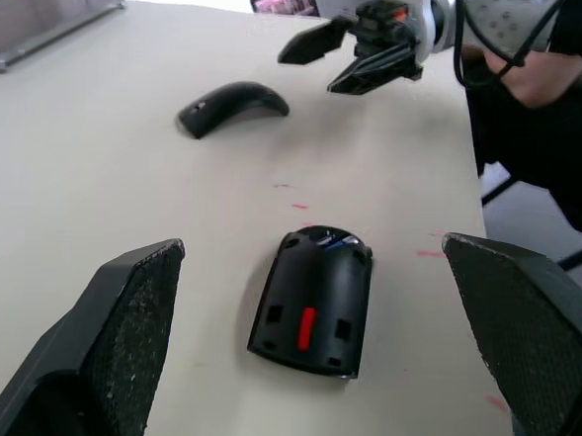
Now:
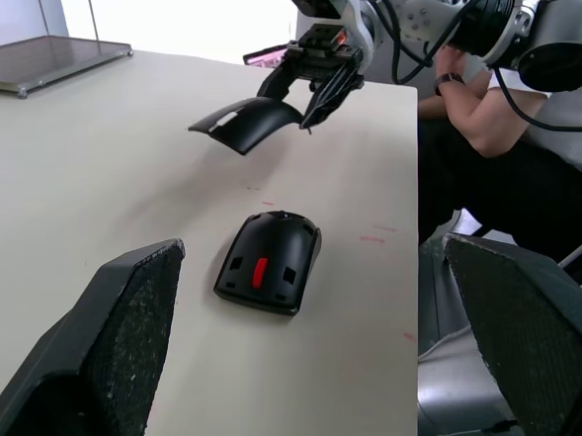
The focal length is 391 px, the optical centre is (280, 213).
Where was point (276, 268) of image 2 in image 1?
[326, 321]
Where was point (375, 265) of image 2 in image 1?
[441, 293]
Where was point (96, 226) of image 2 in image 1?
[97, 251]
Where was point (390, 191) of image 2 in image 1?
[445, 182]
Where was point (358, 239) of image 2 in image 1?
[415, 255]
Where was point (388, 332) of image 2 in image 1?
[471, 397]
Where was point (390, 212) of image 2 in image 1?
[449, 212]
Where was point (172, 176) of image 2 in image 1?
[182, 173]
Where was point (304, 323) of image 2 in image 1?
[364, 388]
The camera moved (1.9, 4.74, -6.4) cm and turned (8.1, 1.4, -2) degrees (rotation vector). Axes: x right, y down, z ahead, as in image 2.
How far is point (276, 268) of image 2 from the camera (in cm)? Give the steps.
Same point in image 1: (326, 321)
Lens distortion: small
With the camera's turn undone = (326, 321) rotated by (-8.1, -1.4, 2) degrees = (313, 384)
Disparity in y = 384 - 268 = 116 px
Pixels from centre = 384 - 213 = 171 px
Depth = (focal length * move down - pixels from centre * move ahead) / disparity = (391 * 4.74 - 171 * (-6.4)) / 116 = (1853.34 - (-1094.4)) / 116 = 2947.74 / 116 = 25.4 cm
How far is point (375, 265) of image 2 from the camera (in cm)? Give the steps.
Same point in image 1: (441, 293)
Lens distortion: small
With the camera's turn undone = (441, 293) rotated by (-8.1, -1.4, 2) degrees = (432, 357)
Disparity in y = 357 - 265 = 92 px
Pixels from centre = 357 - 213 = 144 px
Depth = (focal length * move down - pixels from centre * move ahead) / disparity = (391 * 4.74 - 144 * (-6.4)) / 92 = (1853.34 - (-921.6)) / 92 = 2774.94 / 92 = 30.2 cm
